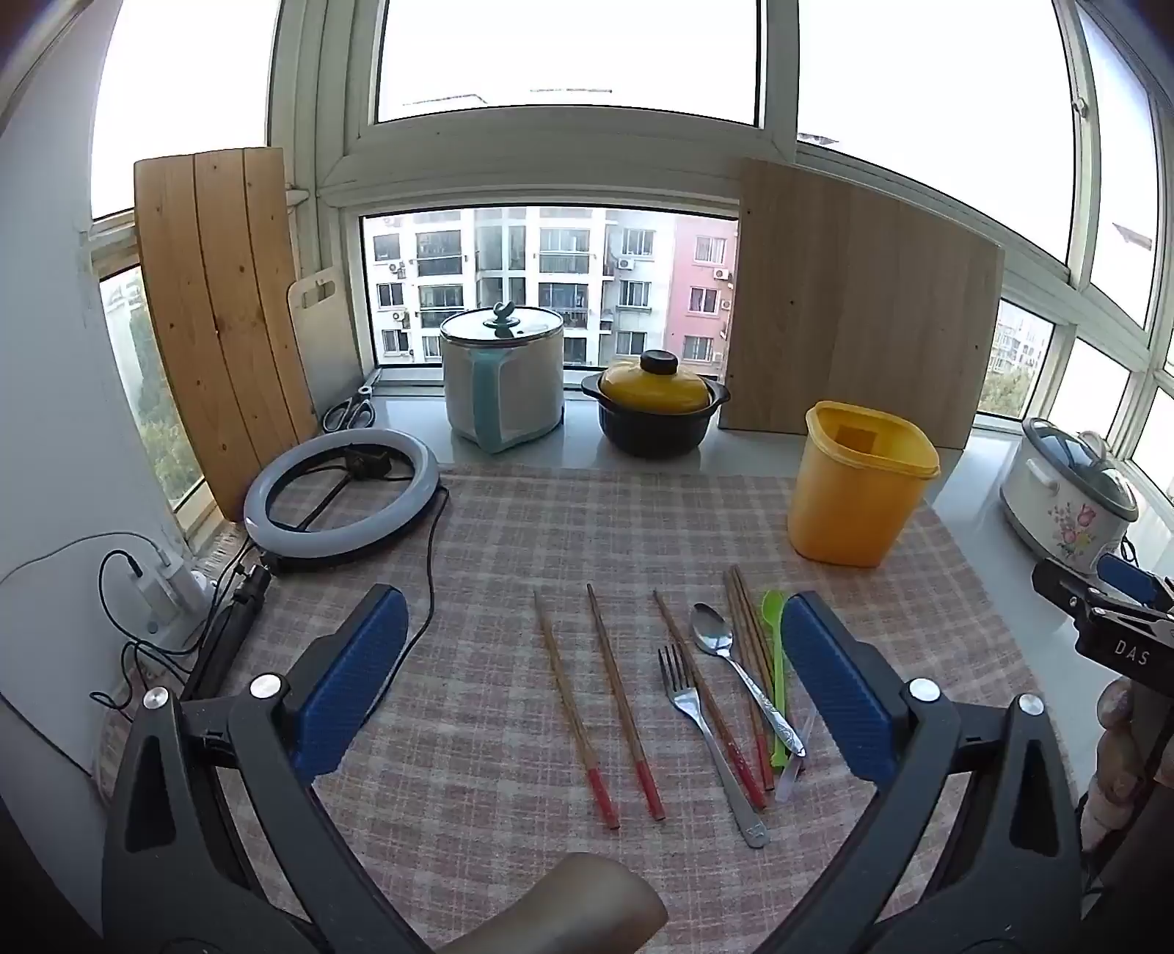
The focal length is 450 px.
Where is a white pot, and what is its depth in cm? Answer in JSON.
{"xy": [507, 379], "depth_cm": 53.0}
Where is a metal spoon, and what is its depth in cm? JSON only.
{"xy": [734, 668], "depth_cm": 33.0}
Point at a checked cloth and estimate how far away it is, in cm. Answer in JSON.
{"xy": [478, 558], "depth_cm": 42.6}
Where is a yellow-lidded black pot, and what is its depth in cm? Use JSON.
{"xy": [654, 401], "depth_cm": 55.0}
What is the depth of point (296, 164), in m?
0.48
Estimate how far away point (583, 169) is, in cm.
53.2
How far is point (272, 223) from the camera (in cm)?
43.3
